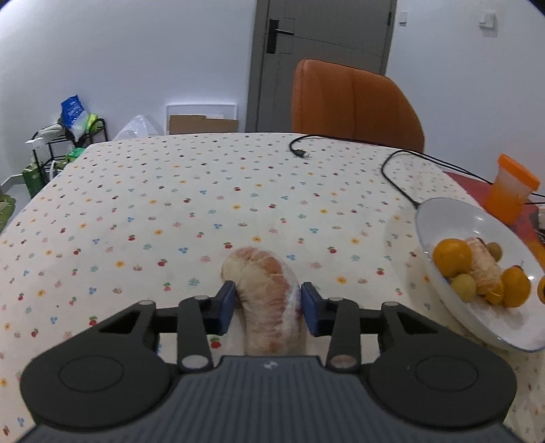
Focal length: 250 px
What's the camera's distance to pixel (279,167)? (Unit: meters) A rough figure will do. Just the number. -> 0.33
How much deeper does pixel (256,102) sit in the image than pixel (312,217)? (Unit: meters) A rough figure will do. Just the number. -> 1.19
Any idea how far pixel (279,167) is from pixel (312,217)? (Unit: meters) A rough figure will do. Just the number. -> 0.11
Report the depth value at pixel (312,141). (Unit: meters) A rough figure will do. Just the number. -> 0.43
